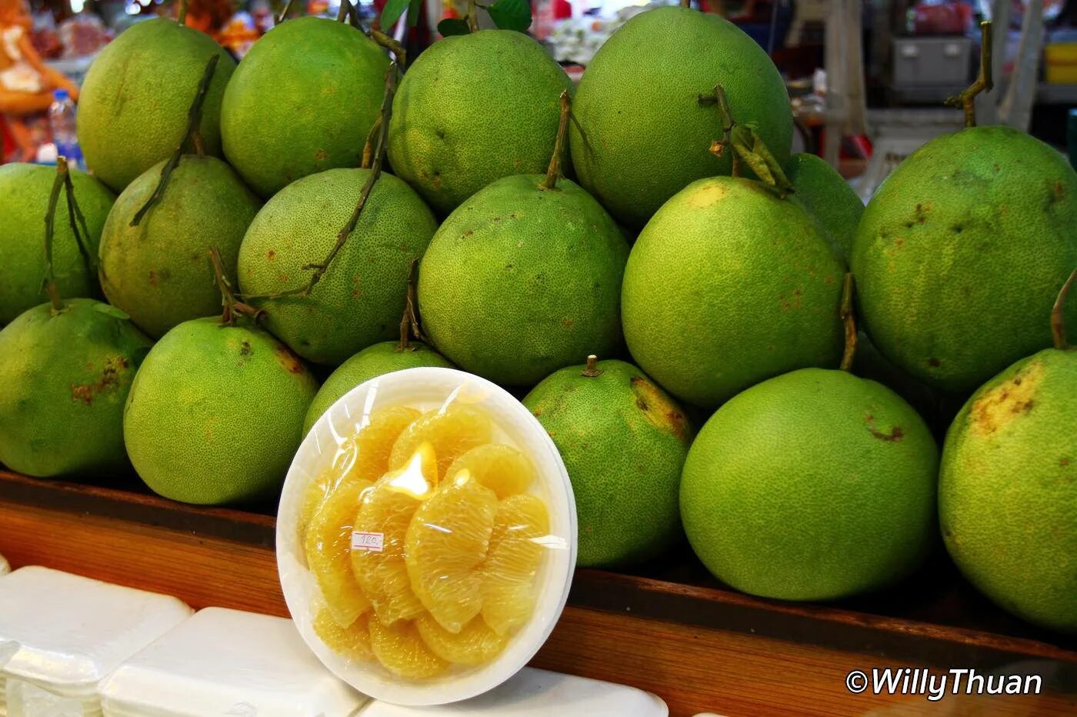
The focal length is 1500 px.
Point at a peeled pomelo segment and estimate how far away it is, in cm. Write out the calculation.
Position in the image: (392, 536)
Edge pixels: (379, 618), (422, 444)
Size in the image = sqrt((422 - 379)**2 + (618 - 444)**2) = 179 px
Real size ~ 10.7 cm
Distance from the camera = focal length * real size / size in the image = 1500 * 10.7 / 179 = 89.7 cm
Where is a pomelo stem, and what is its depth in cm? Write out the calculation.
Position in the image: (358, 205)
Edge pixels: (301, 295), (395, 62)
Size in the image = sqrt((395 - 301)**2 + (295 - 62)**2) = 251 px
Real size ~ 17.9 cm
Distance from the camera = focal length * real size / size in the image = 1500 * 17.9 / 251 = 107.0 cm
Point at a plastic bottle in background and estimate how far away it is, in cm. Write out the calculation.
Position in the image: (65, 128)
Edge pixels: (56, 89), (75, 167)
Size in the image = sqrt((75 - 56)**2 + (167 - 89)**2) = 80 px
Real size ~ 12.4 cm
Distance from the camera = focal length * real size / size in the image = 1500 * 12.4 / 80 = 232.5 cm
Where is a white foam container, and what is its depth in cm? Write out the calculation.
Position in the image: (545, 487)
Edge pixels: (425, 367), (438, 703)
Size in the image = sqrt((438 - 425)**2 + (703 - 367)**2) = 336 px
Real size ~ 20.7 cm
Distance from the camera = focal length * real size / size in the image = 1500 * 20.7 / 336 = 92.4 cm
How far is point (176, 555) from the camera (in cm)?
110.4
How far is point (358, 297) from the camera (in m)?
1.064
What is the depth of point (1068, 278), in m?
0.859
